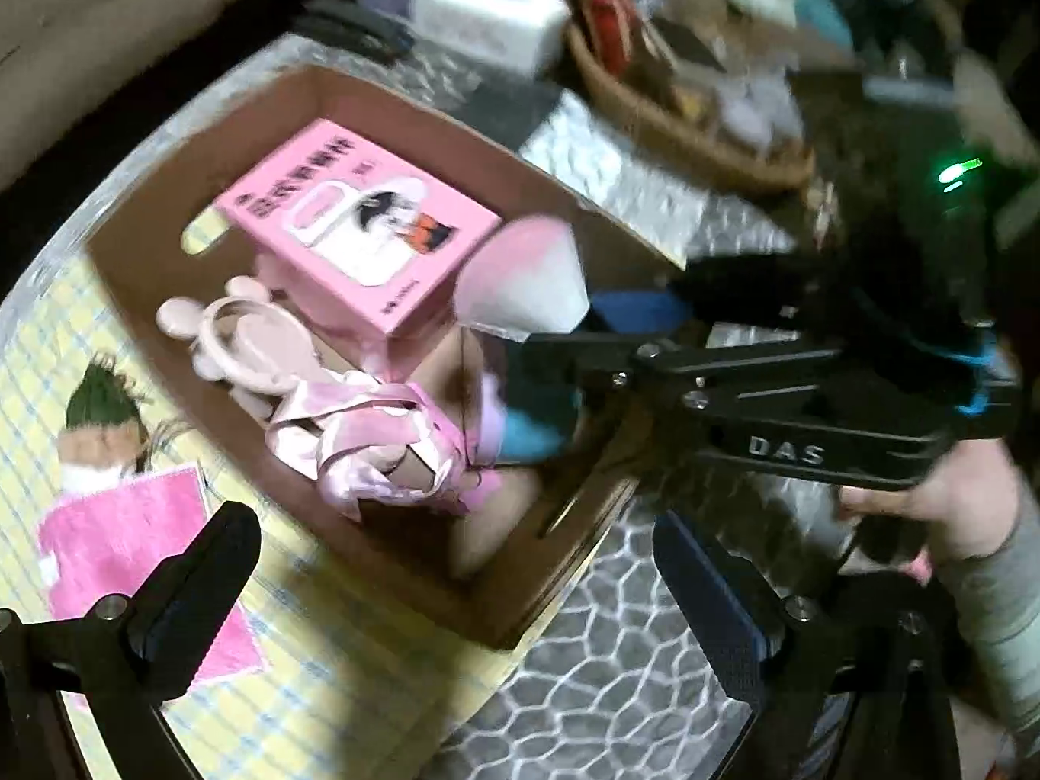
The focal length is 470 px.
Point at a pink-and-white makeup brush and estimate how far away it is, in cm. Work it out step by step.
Location: (528, 278)
Edges: (455, 285), (581, 270)
Size in pixels = √((581 − 455)² + (285 − 270)²) = 127 px
Actual size ≈ 4.8 cm
Distance = focal length × actual size / size in pixels = 470 × 4.8 / 127 = 17.8 cm
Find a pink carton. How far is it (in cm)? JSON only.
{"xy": [361, 225], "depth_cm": 26.5}
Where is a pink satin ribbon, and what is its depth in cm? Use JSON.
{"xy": [376, 438], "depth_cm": 28.9}
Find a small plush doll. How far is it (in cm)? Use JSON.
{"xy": [101, 423], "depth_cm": 27.4}
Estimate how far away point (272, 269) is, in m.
0.293
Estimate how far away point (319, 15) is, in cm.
48.0
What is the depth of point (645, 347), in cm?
14.0
